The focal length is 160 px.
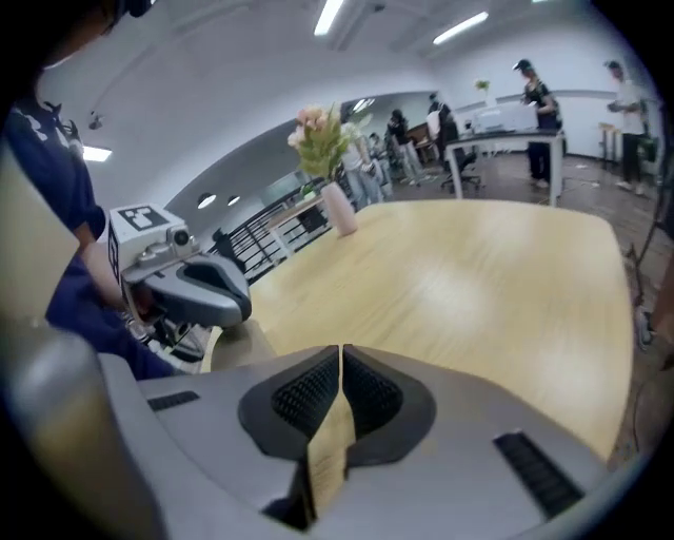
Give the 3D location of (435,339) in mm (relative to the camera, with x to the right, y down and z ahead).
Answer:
(78, 59, 114)

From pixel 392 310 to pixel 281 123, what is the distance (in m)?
3.249

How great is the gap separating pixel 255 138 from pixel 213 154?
2.425 ft

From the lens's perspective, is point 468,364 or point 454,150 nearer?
point 468,364

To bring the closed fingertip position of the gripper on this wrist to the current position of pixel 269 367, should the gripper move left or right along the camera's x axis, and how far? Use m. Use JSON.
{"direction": "left", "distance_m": 0.030}

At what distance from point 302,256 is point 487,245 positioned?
39.3 centimetres

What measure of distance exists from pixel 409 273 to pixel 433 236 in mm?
89

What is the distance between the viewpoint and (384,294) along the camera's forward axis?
0.598 feet

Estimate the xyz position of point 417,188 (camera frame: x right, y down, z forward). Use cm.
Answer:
(150.2, -156.6, 278.0)

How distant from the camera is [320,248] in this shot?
410 millimetres

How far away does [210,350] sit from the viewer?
0.847 feet

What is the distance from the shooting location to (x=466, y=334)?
0.103 meters

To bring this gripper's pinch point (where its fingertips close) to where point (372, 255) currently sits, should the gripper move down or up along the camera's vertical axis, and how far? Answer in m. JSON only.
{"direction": "up", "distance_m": 0.073}

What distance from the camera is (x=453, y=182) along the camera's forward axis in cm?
207.5

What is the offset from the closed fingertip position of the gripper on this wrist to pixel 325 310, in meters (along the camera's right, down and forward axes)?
(-0.013, 0.004, 0.101)

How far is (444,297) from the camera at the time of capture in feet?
0.456

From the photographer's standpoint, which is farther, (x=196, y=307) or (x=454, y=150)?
(x=454, y=150)

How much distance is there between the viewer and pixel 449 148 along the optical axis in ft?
4.403

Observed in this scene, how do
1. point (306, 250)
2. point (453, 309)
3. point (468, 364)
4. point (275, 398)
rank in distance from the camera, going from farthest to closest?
point (306, 250)
point (453, 309)
point (468, 364)
point (275, 398)

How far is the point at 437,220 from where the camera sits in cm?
25.6

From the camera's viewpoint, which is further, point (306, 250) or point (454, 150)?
point (454, 150)

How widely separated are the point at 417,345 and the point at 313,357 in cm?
8.5

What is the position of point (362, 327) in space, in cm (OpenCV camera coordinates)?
(2.2, 6.2, 15.9)

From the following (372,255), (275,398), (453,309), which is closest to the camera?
(275,398)

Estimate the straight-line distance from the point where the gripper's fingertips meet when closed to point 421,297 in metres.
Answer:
0.104

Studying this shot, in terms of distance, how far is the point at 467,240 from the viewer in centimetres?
18.2

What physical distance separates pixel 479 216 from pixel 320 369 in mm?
303
